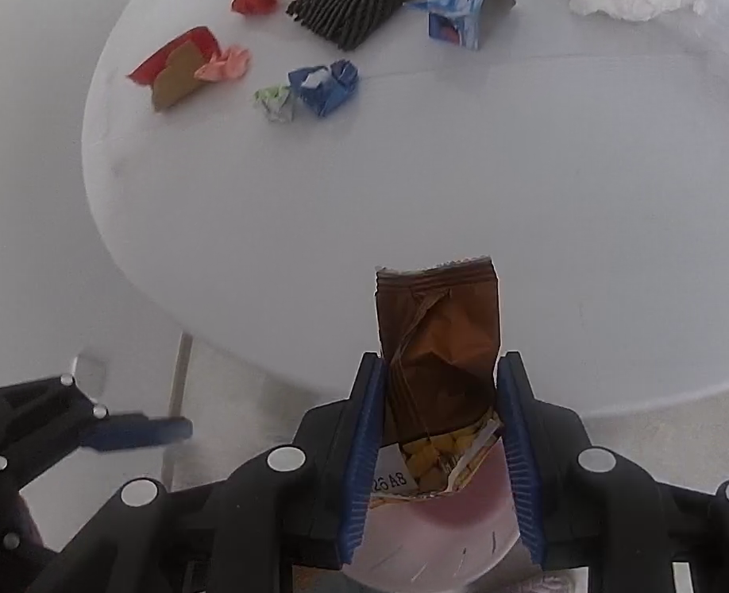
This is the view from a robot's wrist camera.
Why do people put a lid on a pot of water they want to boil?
A lid traps heat and steam, so the water boils faster.
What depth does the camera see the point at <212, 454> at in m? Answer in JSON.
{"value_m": 1.182}
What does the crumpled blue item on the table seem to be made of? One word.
Paper
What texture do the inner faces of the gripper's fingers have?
They are blue with fine parallel ridges.
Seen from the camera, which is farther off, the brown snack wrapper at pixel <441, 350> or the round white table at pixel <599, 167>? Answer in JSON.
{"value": "round white table"}
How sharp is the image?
The image is somewhat soft, with fine details looking slightly smeared.
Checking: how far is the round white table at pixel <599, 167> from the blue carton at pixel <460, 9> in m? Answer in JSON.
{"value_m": 0.160}
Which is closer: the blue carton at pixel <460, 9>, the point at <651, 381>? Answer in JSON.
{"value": "point at <651, 381>"}
